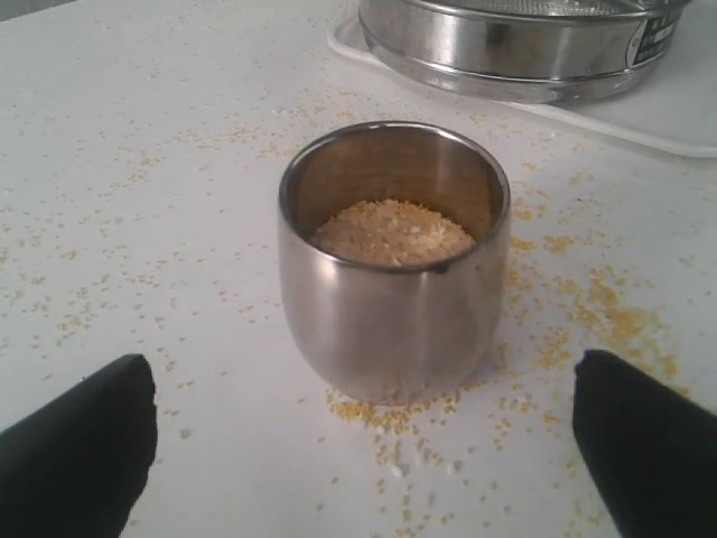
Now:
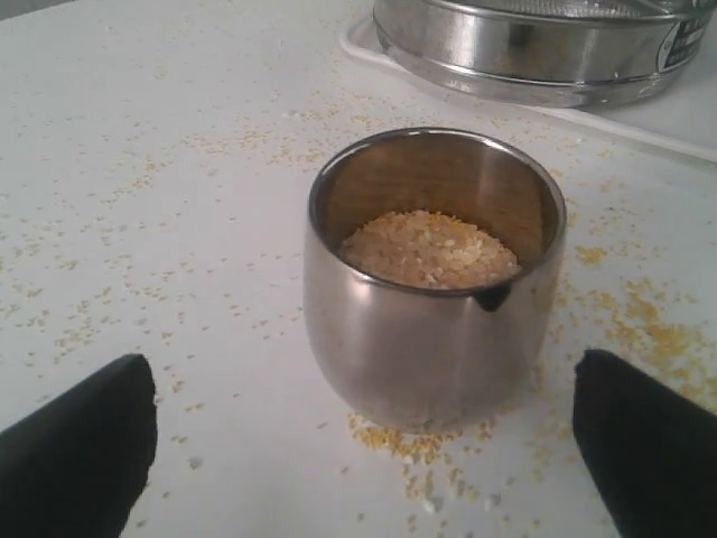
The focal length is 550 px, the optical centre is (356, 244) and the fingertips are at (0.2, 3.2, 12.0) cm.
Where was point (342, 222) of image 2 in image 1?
[314, 211]
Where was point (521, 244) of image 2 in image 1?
[480, 231]
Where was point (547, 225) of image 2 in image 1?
[493, 209]
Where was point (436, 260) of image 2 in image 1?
[402, 245]
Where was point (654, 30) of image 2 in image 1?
[622, 28]
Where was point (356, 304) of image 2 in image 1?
[326, 285]
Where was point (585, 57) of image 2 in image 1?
[559, 54]
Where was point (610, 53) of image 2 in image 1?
[582, 50]
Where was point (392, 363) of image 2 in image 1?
[360, 338]
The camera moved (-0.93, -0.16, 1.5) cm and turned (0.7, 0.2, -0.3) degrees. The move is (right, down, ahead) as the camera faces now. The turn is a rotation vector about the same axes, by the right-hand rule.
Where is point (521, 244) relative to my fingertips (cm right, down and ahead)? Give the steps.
Same point in image 1: (480, 231)
Lens distortion: small
Corrected for the turn = (480, 231) rotated by (-0.7, -0.2, 0.3) degrees = (478, 238)
Parallax in x = 478 - 521 = -43 px
Pixels from centre = 478 - 356 = 122 px
Depth = (focal length * move right - pixels from centre * move ahead) / parallax = (550 * (-0.93) - 122 * 1.5) / (-43) = (-511.5 - 183) / (-43) = -694.5 / (-43) = 16.2 cm
Right of the camera = (x - centre x) * depth / focal length = (521 - 356) * 16.2 / 550 = 4.9 cm
Down from the camera = (y - centre y) * depth / focal length = (244 - 244) * 16.2 / 550 = 0.0 cm
Offset = (right, down, depth) - fingertips = (4.9, 0.0, 16.2) - (0.2, 3.2, 12.0) = (4.7, -3.2, 4.2) cm
Would the fingertips close on that exact spot? no
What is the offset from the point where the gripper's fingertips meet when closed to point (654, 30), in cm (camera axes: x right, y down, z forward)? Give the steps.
Same point in image 1: (622, 28)
Lens distortion: small
Corrected for the turn = (622, 28) rotated by (-0.7, -0.2, 0.3) degrees = (619, 37)
Parallax in x = 619 - 654 = -35 px
Pixels from centre = 619 - 356 = 263 px
Depth = (focal length * move right - pixels from centre * move ahead) / parallax = (550 * (-0.93) - 263 * 1.5) / (-35) = (-511.5 - 394.5) / (-35) = -906 / (-35) = 25.9 cm
Right of the camera: about 13.8 cm
Down from the camera: about -9.9 cm
Offset = (right, down, depth) - fingertips = (13.8, -9.9, 25.9) - (0.2, 3.2, 12.0) = (13.6, -13.1, 13.9) cm
Would the fingertips close on that exact spot? no
